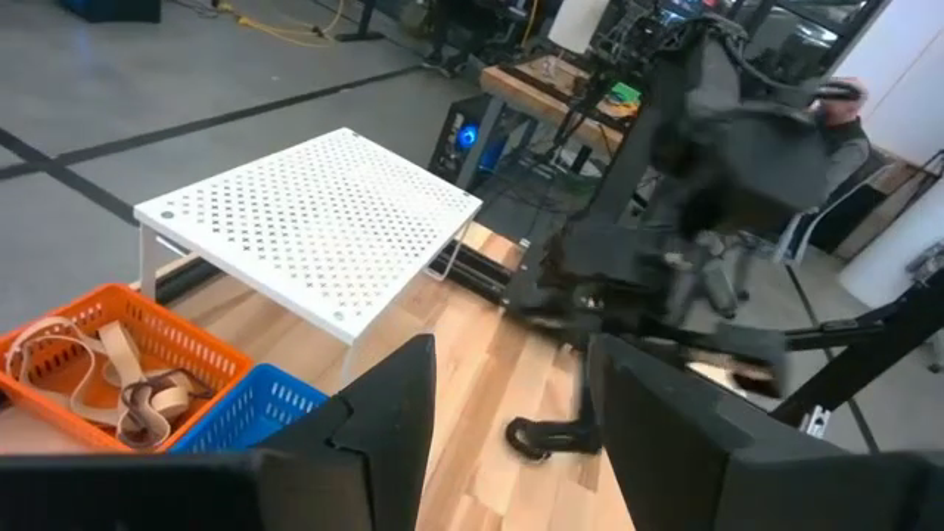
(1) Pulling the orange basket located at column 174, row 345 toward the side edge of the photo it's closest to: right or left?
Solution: left
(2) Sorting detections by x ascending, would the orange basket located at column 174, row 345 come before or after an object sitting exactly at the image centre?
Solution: before
